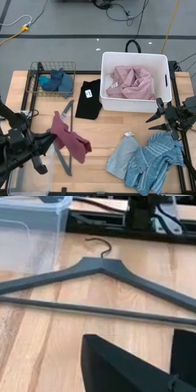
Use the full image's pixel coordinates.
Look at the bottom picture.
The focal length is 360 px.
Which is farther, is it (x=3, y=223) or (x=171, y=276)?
(x=171, y=276)

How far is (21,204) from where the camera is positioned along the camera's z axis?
555mm

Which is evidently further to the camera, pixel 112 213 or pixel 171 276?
pixel 112 213

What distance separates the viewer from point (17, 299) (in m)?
0.590

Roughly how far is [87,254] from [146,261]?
0.113 meters

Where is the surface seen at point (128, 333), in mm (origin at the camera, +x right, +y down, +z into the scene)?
(42, 59, 571)

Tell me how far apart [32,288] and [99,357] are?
1.802ft

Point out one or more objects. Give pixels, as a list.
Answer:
- hanger [110, 292]

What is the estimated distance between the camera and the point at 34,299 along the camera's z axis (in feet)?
1.970

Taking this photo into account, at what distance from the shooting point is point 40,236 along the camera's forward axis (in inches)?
23.73

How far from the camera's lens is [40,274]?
0.649 metres

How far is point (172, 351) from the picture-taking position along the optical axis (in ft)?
1.792

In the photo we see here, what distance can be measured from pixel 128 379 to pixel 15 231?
1.827ft

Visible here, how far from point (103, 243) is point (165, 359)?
313 millimetres

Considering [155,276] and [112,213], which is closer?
[155,276]

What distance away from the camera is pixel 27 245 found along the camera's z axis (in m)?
0.618

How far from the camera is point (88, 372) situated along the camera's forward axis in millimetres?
99

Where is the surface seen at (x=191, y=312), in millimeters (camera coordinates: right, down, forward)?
(141, 29, 623)
